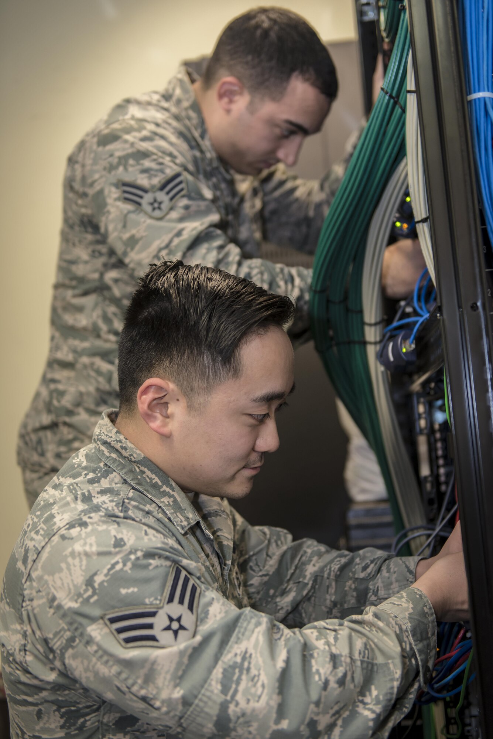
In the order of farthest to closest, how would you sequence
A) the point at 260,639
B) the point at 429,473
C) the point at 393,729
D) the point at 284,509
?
1. the point at 284,509
2. the point at 429,473
3. the point at 393,729
4. the point at 260,639

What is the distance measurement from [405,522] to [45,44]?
2398 mm

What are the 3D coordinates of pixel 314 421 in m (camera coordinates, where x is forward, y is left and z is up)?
(2.55, -0.26, -0.19)

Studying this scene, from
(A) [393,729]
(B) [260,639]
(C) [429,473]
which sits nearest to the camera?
(B) [260,639]

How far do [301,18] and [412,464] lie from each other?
1.23 meters

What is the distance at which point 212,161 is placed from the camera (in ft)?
6.30

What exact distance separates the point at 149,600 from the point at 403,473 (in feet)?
2.98

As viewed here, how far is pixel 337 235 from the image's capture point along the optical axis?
4.83 feet

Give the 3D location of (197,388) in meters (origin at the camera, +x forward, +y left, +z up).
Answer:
(1.02, 0.07, -0.03)

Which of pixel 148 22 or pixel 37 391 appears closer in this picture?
pixel 37 391

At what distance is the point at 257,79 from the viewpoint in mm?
1810

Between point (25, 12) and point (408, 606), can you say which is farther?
point (25, 12)

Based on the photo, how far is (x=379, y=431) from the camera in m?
1.60

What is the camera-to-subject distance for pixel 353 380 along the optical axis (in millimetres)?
1668

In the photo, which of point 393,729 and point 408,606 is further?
point 393,729

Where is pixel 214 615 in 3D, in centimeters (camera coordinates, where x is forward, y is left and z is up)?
(82, 4, -30)

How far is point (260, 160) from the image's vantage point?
1.95 meters

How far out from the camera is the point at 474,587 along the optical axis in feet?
2.74

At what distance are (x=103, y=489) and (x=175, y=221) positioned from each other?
821 mm

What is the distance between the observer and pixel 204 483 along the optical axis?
1.06m

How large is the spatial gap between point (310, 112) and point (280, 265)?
503mm

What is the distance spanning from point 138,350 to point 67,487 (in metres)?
0.26

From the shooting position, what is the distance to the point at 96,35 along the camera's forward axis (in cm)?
278
